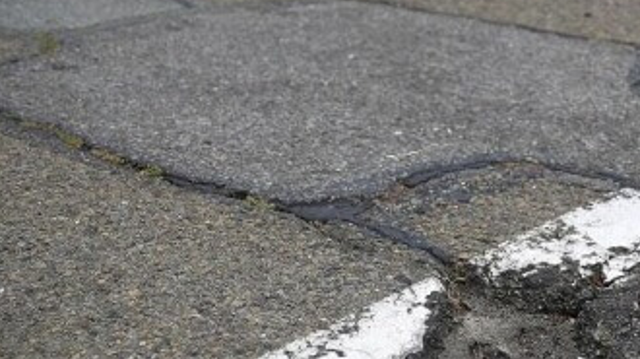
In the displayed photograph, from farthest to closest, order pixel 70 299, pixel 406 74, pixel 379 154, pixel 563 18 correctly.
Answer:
pixel 563 18 > pixel 406 74 > pixel 379 154 > pixel 70 299

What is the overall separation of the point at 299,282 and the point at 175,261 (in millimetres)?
324

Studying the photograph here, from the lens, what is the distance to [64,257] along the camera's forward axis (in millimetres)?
2153

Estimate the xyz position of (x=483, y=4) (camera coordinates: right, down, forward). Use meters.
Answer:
(0.90, -0.97, 4.65)

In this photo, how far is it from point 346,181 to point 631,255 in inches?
33.5

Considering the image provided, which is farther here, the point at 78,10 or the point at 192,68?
the point at 78,10

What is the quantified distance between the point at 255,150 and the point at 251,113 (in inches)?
13.7

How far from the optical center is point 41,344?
1821 millimetres

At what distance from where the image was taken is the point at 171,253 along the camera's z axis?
2.16m

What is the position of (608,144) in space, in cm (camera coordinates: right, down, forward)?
(95, -11, 272)

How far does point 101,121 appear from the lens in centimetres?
301

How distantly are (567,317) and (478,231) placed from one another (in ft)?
1.28

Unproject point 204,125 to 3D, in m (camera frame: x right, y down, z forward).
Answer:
(-0.38, -0.18, 2.96)

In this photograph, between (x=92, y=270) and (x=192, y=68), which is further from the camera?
(x=192, y=68)

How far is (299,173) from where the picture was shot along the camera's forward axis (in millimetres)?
2569

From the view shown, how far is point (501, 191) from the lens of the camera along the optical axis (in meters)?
2.43

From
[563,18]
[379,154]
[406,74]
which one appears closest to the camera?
[379,154]

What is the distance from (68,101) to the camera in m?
3.19

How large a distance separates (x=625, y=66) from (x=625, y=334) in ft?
6.71

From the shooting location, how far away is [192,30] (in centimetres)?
414

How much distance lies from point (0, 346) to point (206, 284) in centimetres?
43

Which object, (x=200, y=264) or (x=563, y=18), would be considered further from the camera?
(x=563, y=18)

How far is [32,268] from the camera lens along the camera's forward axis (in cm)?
211
